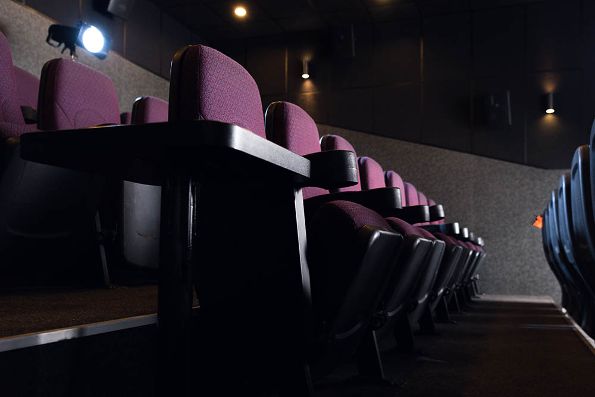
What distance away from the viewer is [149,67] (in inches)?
191

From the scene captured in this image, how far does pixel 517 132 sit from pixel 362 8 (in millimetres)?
1912

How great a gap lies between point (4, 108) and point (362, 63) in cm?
460

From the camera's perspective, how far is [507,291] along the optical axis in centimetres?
525

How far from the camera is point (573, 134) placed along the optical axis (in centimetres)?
505

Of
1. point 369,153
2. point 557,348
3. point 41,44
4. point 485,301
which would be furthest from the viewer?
point 369,153

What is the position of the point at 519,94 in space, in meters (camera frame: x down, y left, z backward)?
(-0.99, -2.12, -5.21)

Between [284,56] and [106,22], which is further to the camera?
[284,56]

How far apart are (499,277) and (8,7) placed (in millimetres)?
4634

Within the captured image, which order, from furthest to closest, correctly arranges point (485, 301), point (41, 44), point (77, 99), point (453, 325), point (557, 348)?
point (485, 301) → point (41, 44) → point (453, 325) → point (557, 348) → point (77, 99)

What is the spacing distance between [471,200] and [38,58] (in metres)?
3.97

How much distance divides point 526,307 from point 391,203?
10.6ft

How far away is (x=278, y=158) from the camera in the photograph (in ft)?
2.46

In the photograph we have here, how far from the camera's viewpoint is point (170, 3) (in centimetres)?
516

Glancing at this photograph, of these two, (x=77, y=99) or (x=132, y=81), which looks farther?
(x=132, y=81)

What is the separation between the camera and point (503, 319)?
10.3ft

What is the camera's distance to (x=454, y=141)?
5359 mm

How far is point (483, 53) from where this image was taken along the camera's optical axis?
534cm

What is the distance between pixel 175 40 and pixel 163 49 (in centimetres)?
28

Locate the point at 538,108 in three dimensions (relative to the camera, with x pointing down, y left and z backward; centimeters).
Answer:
(-85, -227, -514)

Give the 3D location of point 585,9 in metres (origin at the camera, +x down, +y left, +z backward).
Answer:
(-1.75, -2.66, -5.06)

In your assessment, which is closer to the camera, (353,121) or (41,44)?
(41,44)

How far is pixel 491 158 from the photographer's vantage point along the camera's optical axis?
17.4ft
